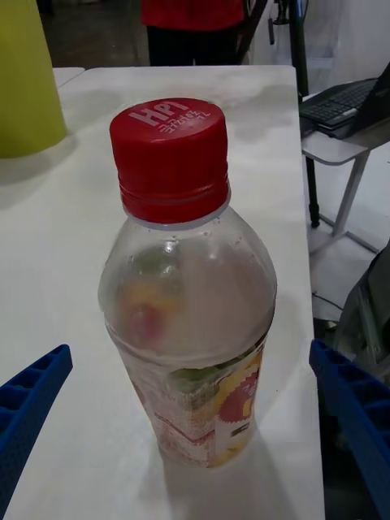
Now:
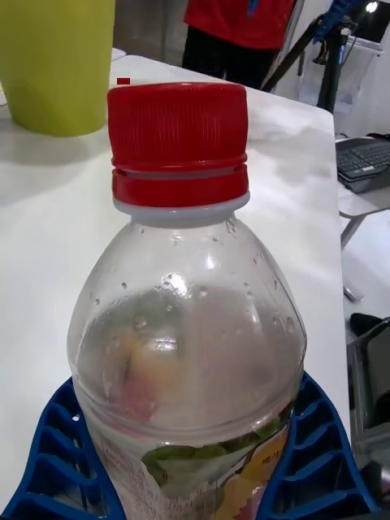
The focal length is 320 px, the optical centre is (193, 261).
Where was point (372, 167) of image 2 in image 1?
[354, 109]
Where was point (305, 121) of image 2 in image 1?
[265, 81]
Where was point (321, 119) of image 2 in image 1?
[282, 75]
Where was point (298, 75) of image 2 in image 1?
[271, 44]
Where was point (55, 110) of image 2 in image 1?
[13, 132]
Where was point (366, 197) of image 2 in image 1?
[351, 141]
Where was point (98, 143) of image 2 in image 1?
[59, 153]
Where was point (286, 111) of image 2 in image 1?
[245, 77]
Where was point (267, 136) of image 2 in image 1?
[226, 104]
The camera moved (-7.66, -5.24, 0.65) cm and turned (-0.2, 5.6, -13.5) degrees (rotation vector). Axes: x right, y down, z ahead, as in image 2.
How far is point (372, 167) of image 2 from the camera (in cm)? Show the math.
Match in image 1: (354, 109)
Lens distortion: small
Corrected for the turn = (354, 109) rotated by (0.2, -5.6, 13.5) degrees = (346, 151)
Parallax in x = 346 − 372 = -26 px
Pixels from centre = 346 − 193 = 153 px
Depth = (focal length × move right − pixels from centre × move ahead) ÷ parallax = (320 × (-7.66) − 153 × 0.65) ÷ (-26) = (-2451.2 − 99.45) ÷ (-26) = -2550.65 ÷ (-26) = 98.1 cm
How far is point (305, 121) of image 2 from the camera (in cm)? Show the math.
Match in image 1: (265, 81)
Lens distortion: small
Corrected for the turn = (265, 81) rotated by (0.2, -5.6, 13.5) degrees = (272, 101)
Parallax in x = 272 − 305 = -33 px
Pixels from centre = 272 − 193 = 79 px
Depth = (focal length × move right − pixels from centre × move ahead) ÷ parallax = (320 × (-7.66) − 79 × 0.65) ÷ (-33) = (-2451.2 − 51.35) ÷ (-33) = -2502.55 ÷ (-33) = 75.8 cm
